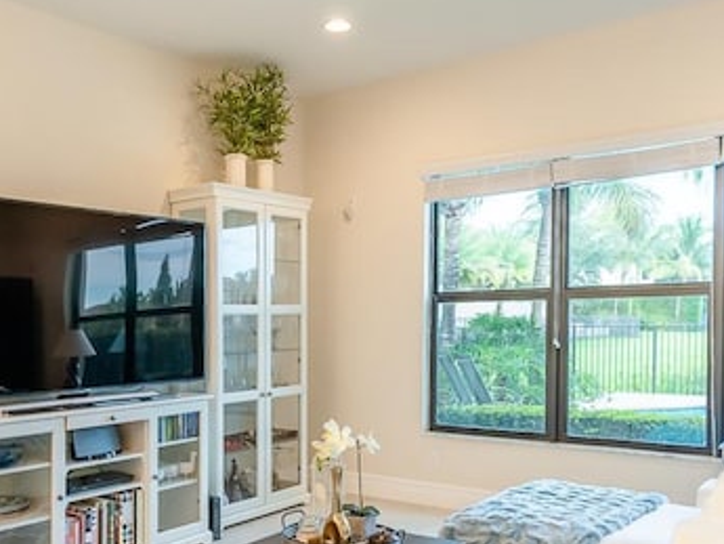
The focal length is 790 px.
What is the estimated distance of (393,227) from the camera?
5313 millimetres

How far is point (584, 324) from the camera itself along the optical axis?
4673 mm

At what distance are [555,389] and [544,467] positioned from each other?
47 cm

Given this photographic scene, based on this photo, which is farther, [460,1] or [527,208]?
[527,208]

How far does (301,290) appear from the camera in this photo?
5.09 meters

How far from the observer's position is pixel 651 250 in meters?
4.48

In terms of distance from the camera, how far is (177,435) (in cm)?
409

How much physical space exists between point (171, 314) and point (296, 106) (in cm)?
213

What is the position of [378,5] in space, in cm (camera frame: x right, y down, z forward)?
(8, -136, 414)

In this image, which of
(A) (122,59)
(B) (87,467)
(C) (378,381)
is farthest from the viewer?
(C) (378,381)

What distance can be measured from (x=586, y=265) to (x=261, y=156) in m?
2.06

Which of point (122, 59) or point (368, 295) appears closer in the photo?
point (122, 59)

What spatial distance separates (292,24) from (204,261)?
4.54ft

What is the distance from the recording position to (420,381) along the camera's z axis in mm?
5158

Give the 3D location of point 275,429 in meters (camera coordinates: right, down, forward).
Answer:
(-0.55, 1.00, 4.90)

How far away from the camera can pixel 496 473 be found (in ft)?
15.9

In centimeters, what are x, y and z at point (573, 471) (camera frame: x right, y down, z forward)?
(124, 117, 456)

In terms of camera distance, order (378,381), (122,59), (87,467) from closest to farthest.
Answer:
(87,467) → (122,59) → (378,381)

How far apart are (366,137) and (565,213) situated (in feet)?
4.88

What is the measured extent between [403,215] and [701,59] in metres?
1.94

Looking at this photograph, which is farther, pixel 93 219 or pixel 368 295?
pixel 368 295

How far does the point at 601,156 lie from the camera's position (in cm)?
453

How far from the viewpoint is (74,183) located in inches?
166
